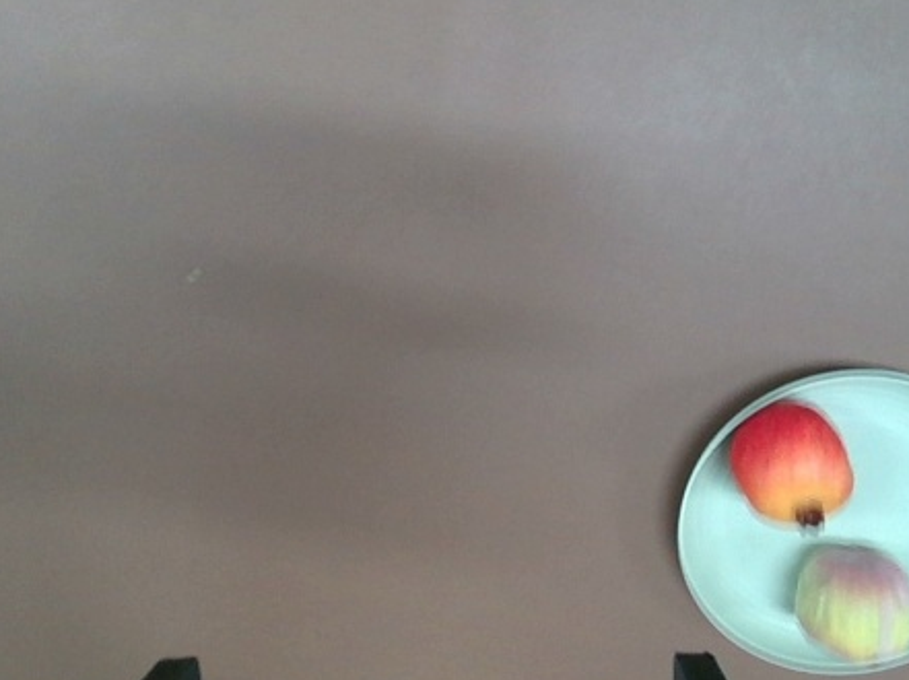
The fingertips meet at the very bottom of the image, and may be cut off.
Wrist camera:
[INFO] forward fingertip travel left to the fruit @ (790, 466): 32.2 cm
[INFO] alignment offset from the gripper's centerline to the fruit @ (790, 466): right 19.8 cm / down 3.2 cm
